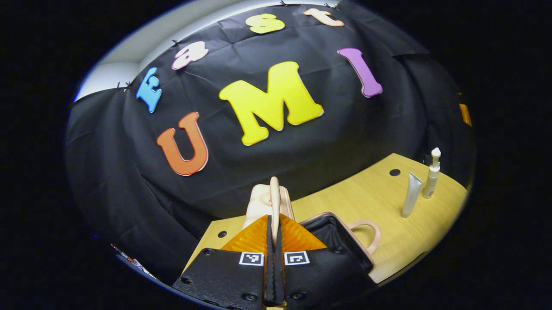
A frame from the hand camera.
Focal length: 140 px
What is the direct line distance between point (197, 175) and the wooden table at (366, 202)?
68.5 centimeters
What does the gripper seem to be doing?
handling a light-coloured object
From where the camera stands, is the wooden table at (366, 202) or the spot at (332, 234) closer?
the spot at (332, 234)
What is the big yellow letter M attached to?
the black cloth backdrop
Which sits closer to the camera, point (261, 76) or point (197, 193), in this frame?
point (261, 76)
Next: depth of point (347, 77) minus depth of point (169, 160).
-9.3 centimeters
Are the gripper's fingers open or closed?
closed or nearly closed
